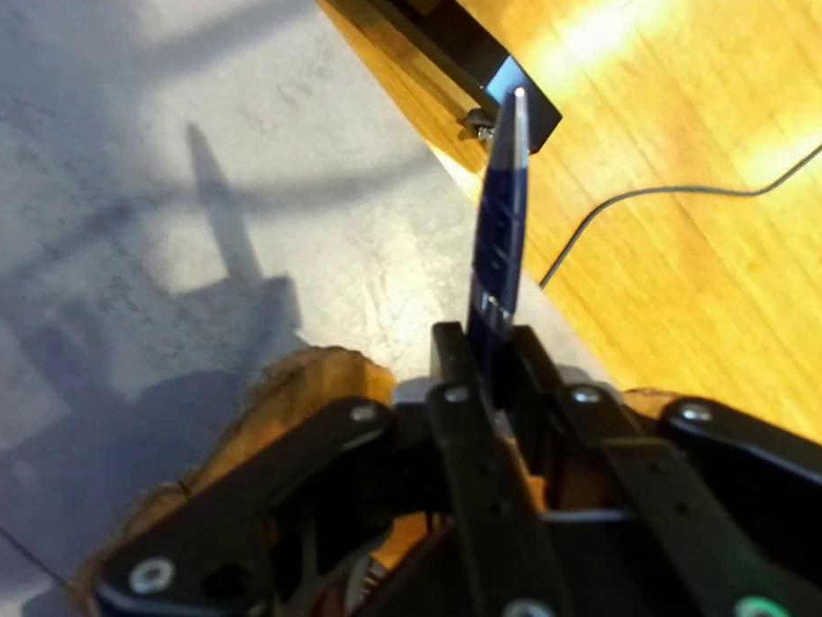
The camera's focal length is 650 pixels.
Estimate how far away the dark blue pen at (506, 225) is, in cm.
14.9
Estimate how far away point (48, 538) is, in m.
0.246
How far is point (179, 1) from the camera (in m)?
0.247
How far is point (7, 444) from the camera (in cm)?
23.9
